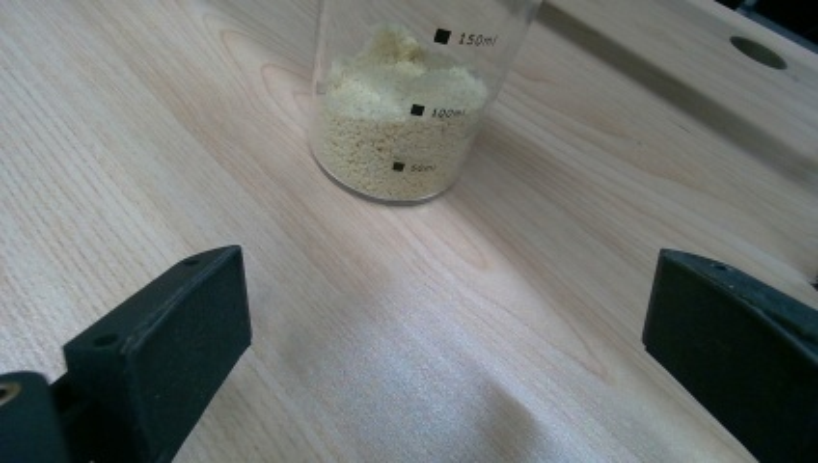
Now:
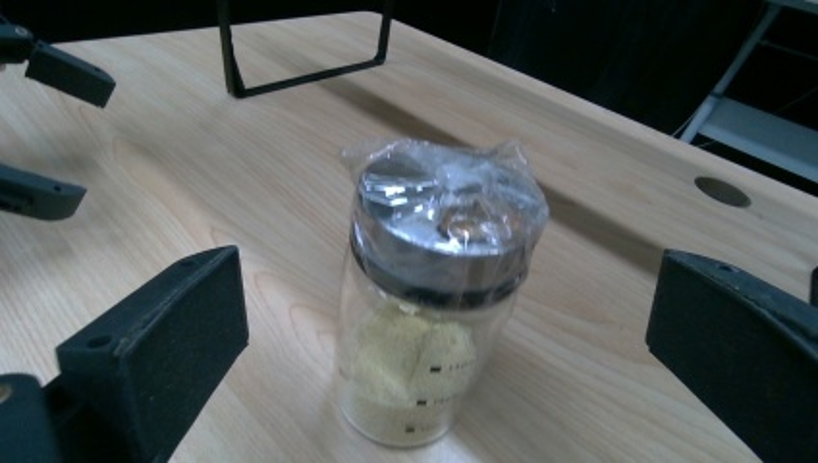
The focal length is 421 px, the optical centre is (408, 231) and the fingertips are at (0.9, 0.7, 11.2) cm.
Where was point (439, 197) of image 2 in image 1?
out of view
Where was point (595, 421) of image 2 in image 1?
[604, 215]
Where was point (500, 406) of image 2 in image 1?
[501, 186]
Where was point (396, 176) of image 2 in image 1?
out of view
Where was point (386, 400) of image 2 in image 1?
[373, 115]
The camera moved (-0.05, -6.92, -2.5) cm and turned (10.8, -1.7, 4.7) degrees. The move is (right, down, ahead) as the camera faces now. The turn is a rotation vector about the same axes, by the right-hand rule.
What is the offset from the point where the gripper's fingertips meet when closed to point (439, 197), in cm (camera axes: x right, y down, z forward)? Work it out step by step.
Same point in image 1: out of view, so can't triangulate
Depth by eye ≈ 11.5 cm
Right of the camera = (x - centre x) · depth / focal length = (439 - 408) · 11.5 / 421 = 0.8 cm
Down from the camera = (y - centre y) · depth / focal length = (197 - 231) · 11.5 / 421 = -0.9 cm
Offset = (right, down, depth) - fingertips = (0.8, -0.9, 11.5) - (0.9, 0.7, 11.2) = (-0.1, -1.6, 0.3) cm
Between the fingers? maybe
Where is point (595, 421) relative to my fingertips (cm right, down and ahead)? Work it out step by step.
Same point in image 1: (604, 215)
Lens distortion: small
With the camera's turn undone = (604, 215) rotated by (-10.8, 1.7, -4.7) degrees = (622, 278)
Shift in y = 278 - 421 = -143 px
Pixels from centre = 278 - 231 = 47 px
Depth = (focal length · move down - pixels from centre · move ahead) / shift = (421 · (-6.92) - 47 · (-2.5)) / (-143) = (-2913.32 - (-117.5)) / (-143) = -2795.82 / (-143) = 19.6 cm
Right of the camera ≈ 8.8 cm
Down from the camera ≈ 8.9 cm
Offset = (right, down, depth) - fingertips = (8.8, 8.9, 19.6) - (0.9, 0.7, 11.2) = (7.9, 8.2, 8.4) cm
Between the fingers? no
